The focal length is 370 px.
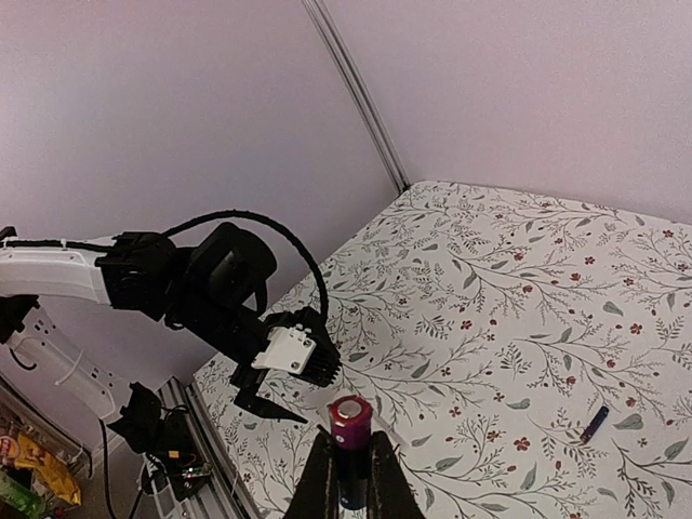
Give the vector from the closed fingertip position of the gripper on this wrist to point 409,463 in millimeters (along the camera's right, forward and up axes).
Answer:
(69, 278, -182)

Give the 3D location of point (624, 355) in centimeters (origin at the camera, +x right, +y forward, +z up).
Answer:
(32.1, 33.5, -11.4)

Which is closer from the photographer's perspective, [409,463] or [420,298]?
[409,463]

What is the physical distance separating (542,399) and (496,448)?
0.076 meters

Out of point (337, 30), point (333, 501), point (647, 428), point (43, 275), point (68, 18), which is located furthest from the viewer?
point (337, 30)

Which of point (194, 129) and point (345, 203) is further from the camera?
point (345, 203)

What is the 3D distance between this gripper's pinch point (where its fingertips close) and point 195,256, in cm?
28.8

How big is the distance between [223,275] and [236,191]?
0.434 meters

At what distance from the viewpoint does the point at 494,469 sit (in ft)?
1.050

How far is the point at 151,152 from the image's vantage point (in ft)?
1.998

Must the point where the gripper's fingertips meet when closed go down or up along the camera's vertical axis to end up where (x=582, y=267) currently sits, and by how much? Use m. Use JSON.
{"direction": "up", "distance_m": 0.037}

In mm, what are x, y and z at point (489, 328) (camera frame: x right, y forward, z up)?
(192, 470, -96)

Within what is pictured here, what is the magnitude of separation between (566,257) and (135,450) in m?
0.718

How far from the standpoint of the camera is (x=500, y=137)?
0.640 m

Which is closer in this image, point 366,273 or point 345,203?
point 366,273

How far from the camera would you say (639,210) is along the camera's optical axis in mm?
485

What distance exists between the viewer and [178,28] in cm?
57.2

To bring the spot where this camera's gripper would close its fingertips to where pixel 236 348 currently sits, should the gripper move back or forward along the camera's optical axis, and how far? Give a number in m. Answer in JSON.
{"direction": "forward", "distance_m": 0.282}

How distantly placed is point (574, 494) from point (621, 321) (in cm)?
22.2

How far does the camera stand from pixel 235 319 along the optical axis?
37.4cm

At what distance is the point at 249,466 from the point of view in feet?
1.501

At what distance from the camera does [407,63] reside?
0.676 metres

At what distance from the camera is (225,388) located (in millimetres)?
618

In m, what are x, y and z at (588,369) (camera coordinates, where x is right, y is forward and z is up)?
(0.278, 0.350, -0.129)

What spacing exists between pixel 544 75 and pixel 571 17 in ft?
0.371

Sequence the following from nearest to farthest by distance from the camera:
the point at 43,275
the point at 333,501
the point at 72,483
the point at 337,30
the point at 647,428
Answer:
the point at 333,501 → the point at 647,428 → the point at 43,275 → the point at 72,483 → the point at 337,30

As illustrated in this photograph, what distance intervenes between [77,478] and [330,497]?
2.885 feet
